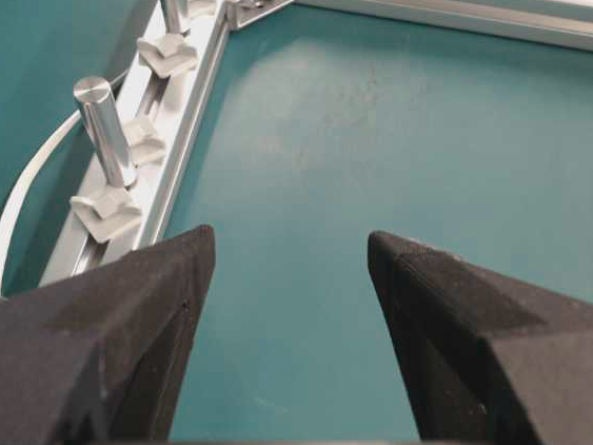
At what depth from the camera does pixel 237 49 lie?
339mm

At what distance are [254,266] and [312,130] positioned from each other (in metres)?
0.076

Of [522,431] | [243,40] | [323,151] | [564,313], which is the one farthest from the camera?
[243,40]

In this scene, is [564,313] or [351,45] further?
[351,45]

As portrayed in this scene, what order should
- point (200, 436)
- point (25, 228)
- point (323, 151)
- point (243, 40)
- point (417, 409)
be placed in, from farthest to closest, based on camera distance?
point (243, 40)
point (323, 151)
point (25, 228)
point (200, 436)
point (417, 409)

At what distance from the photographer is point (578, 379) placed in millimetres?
82

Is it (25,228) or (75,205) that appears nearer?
(75,205)

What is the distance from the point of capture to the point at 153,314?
0.107 meters

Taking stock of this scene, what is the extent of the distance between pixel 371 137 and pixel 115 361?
0.241m

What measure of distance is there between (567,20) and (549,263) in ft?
0.436

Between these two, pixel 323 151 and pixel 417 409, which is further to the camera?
pixel 323 151

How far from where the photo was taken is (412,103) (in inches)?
12.86

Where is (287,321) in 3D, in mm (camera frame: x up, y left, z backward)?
(-39, 4, -269)

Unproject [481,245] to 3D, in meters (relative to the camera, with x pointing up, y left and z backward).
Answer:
(-0.010, -0.080, -0.290)

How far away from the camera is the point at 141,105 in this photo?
0.282 metres

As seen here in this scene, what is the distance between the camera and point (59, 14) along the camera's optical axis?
1.137ft

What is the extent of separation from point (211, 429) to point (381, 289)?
0.119m

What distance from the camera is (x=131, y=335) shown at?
95 mm

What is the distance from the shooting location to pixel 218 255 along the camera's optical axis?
0.924 ft

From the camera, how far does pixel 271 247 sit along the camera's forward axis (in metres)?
0.285

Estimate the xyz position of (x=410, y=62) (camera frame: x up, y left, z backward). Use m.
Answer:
(0.081, -0.058, -0.340)

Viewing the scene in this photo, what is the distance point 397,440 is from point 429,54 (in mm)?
194

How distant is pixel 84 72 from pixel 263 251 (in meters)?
0.133
